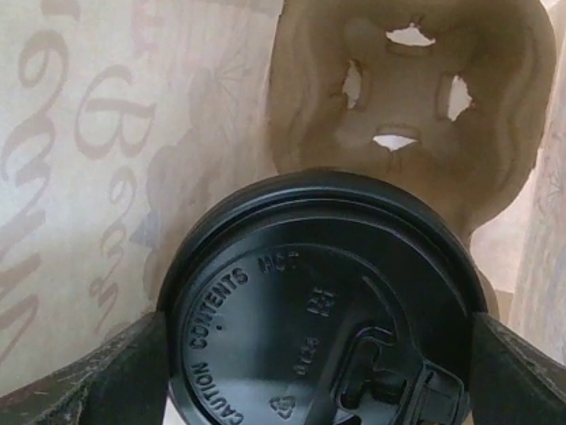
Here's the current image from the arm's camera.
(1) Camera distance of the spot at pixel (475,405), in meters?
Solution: 0.131 meters or so.
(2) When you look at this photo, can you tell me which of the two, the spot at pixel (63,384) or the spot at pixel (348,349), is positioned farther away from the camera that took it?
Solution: The spot at pixel (348,349) is farther.
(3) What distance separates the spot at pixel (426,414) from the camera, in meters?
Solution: 0.140 meters.
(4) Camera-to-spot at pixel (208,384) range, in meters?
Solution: Roughly 0.145 meters from the viewpoint.
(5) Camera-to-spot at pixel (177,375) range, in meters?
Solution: The spot at pixel (177,375) sits about 0.144 meters away.
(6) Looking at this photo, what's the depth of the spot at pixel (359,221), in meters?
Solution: Looks like 0.139 meters.
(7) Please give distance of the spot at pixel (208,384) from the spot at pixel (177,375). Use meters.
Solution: roughly 0.008 meters
